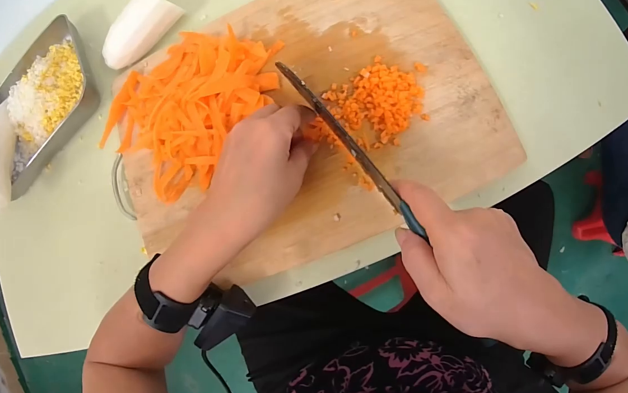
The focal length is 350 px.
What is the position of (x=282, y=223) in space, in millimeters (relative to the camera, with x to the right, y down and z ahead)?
(-27, 24, 303)

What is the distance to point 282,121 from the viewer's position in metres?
0.239

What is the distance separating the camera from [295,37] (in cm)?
32.0

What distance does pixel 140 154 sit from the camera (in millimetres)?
326

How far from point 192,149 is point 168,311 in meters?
0.153

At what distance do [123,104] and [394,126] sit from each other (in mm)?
283

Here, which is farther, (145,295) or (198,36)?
(198,36)

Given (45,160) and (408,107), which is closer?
(408,107)

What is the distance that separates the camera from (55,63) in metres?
0.355

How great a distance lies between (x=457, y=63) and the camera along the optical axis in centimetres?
29.2

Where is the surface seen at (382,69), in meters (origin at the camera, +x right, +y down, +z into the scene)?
(0.064, -0.115, 0.297)

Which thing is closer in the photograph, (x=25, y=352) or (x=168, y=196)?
(x=168, y=196)

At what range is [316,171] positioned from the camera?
0.302 meters

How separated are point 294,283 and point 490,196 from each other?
20.1 cm

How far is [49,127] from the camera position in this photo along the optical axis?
35.0 centimetres

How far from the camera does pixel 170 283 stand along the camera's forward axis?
9.49 inches

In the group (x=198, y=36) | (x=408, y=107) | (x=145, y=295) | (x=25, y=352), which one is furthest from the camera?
(x=25, y=352)

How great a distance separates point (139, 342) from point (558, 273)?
1.173 m

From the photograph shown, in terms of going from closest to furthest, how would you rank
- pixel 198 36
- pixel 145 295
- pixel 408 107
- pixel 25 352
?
pixel 145 295, pixel 408 107, pixel 198 36, pixel 25 352

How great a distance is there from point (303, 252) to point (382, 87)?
16.2 cm

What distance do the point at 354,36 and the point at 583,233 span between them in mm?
1103

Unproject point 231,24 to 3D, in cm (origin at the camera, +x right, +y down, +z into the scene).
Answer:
(-8.7, -18.3, 32.9)

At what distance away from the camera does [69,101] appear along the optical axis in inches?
13.99
